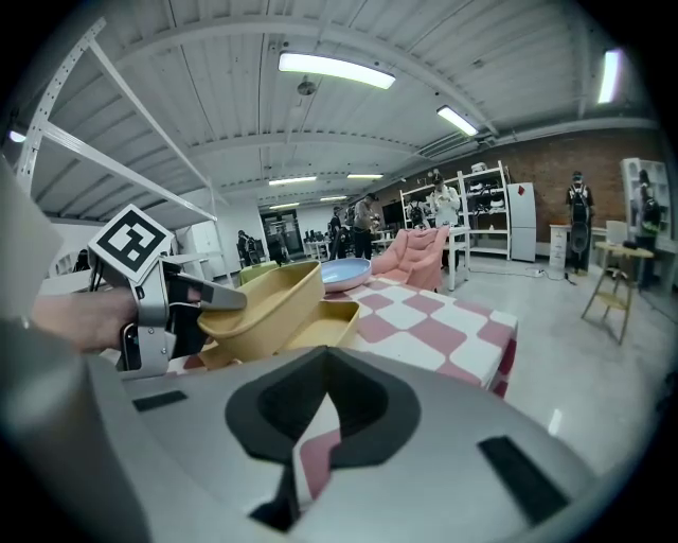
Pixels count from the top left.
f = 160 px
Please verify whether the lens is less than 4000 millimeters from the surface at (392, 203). no
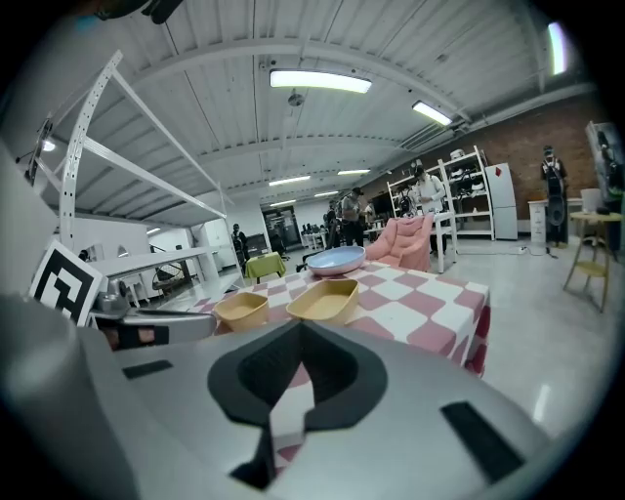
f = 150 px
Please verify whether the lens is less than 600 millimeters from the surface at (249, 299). yes
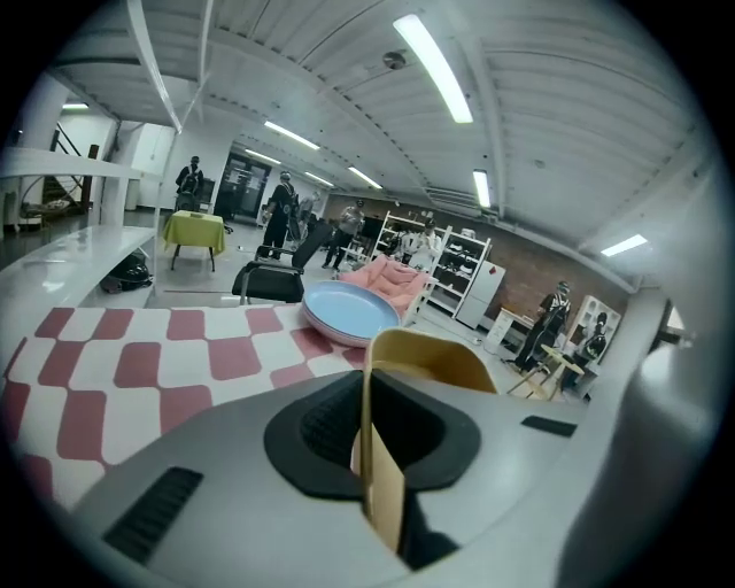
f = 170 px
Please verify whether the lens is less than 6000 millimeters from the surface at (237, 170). yes
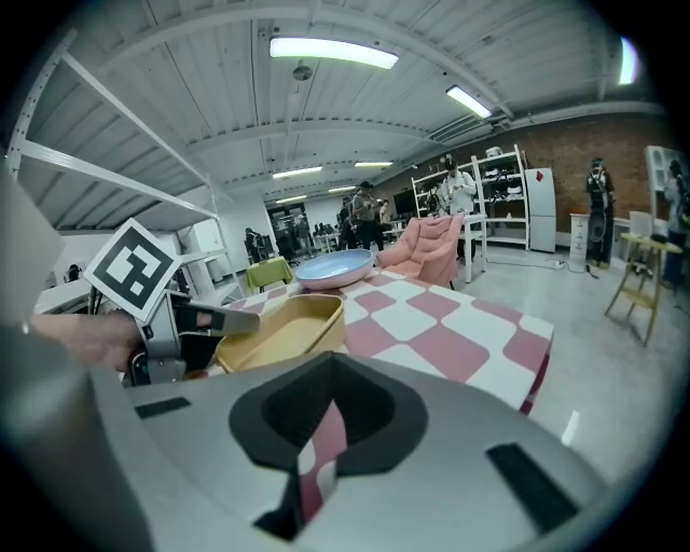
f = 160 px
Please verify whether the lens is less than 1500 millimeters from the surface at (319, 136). no
